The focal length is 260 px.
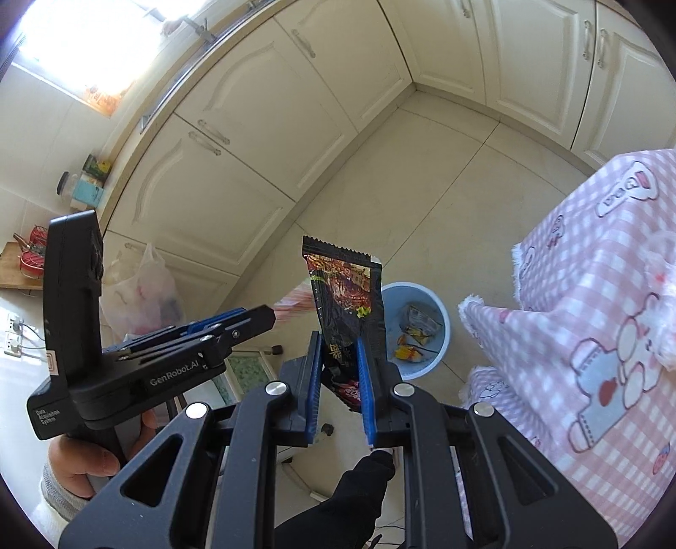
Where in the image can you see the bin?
(440, 346)

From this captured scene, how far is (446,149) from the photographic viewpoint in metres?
0.931

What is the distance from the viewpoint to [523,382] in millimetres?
193

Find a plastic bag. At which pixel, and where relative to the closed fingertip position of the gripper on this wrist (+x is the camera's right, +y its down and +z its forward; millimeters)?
(144,296), offset (-648, 36, 564)

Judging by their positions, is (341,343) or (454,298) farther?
(454,298)

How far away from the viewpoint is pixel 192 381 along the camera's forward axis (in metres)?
0.094

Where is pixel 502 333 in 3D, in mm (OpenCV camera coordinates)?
(189, 68, 252)

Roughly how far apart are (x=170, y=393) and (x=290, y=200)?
106.0 centimetres

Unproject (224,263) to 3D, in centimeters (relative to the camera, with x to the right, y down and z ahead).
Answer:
(-48.6, -4.8, 104.6)

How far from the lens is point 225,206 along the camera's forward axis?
0.878 m

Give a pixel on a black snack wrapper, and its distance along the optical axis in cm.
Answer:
[344,287], 13.4 cm

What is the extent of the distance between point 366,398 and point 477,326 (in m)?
0.366

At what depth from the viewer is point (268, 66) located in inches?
23.76

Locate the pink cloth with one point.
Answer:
[592, 296]

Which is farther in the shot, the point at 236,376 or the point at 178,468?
the point at 236,376

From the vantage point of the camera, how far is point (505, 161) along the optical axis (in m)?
0.801

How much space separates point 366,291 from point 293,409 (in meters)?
0.076

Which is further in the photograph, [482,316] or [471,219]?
[471,219]

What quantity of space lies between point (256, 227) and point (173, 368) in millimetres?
1020

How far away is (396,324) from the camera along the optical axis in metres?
0.841

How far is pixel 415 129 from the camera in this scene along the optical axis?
3.334ft
